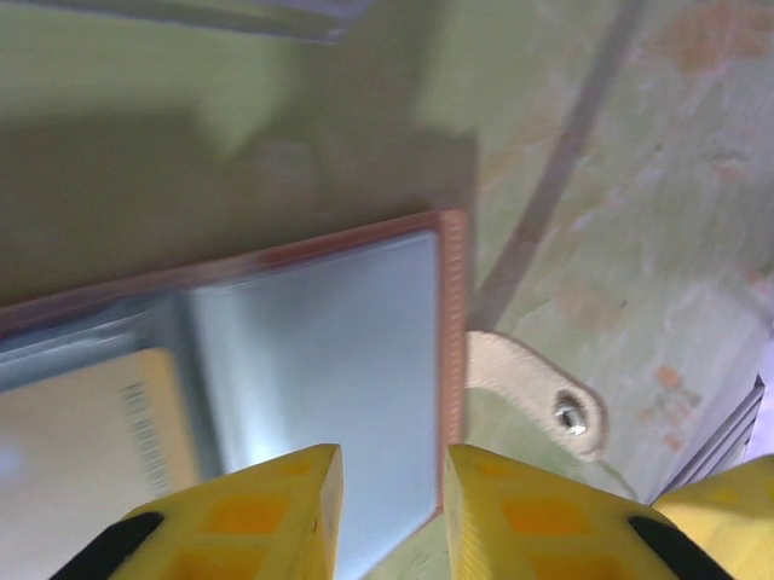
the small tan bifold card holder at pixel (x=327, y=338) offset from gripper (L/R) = 15 millimetres left
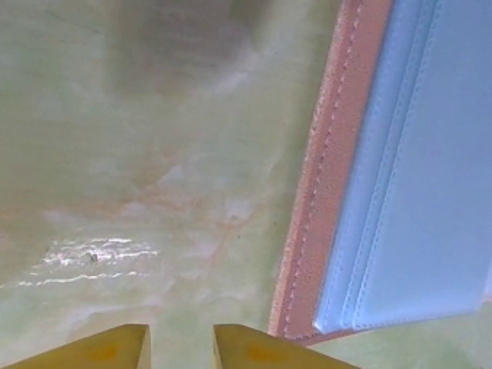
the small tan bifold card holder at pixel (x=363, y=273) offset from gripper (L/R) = 46 millimetres right
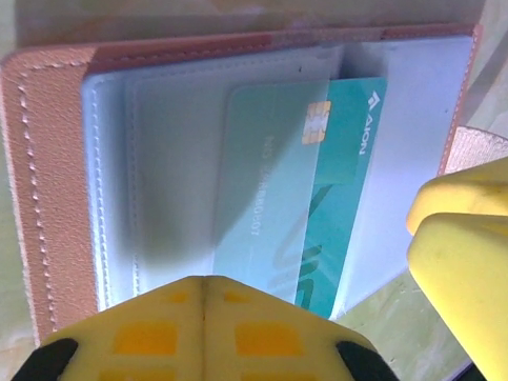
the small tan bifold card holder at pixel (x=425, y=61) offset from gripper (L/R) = 70 millimetres right
